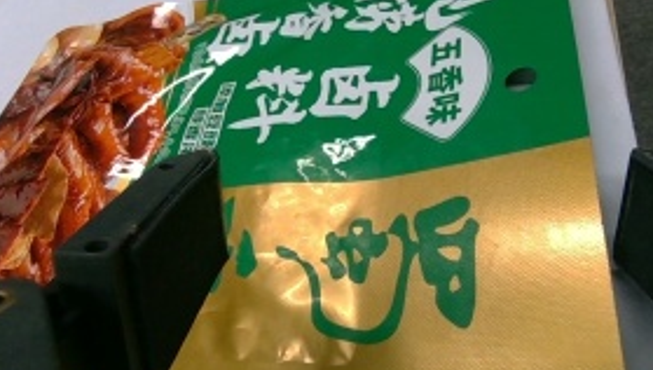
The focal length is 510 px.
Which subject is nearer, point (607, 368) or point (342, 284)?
point (607, 368)

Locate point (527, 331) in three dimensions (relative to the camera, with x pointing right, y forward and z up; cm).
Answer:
(3.9, 9.7, -2.8)

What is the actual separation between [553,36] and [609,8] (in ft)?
0.101

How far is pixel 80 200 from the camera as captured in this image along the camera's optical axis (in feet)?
0.552

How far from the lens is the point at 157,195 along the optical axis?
83 mm

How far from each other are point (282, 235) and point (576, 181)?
7.1cm

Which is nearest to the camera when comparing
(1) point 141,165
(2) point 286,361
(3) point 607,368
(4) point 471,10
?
(3) point 607,368

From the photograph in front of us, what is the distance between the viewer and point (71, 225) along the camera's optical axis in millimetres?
163

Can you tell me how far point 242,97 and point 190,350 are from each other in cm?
7.8

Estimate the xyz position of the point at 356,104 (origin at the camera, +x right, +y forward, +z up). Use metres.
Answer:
(0.009, 0.144, 0.023)

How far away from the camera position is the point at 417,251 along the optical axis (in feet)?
0.375

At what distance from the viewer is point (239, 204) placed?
0.464 ft

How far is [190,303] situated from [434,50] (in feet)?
0.317

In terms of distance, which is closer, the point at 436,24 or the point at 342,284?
the point at 342,284

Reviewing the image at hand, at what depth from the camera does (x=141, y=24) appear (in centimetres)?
22.8

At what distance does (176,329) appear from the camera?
3.25 inches

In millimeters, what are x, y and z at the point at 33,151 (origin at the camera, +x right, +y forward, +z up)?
(-105, 194, 13)

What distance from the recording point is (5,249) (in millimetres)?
171

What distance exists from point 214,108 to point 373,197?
6.9 cm

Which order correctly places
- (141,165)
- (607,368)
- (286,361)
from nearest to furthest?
(607,368)
(286,361)
(141,165)

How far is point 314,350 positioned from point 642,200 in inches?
2.85

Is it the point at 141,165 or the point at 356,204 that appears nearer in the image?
the point at 356,204

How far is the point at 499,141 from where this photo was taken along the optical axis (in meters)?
0.119
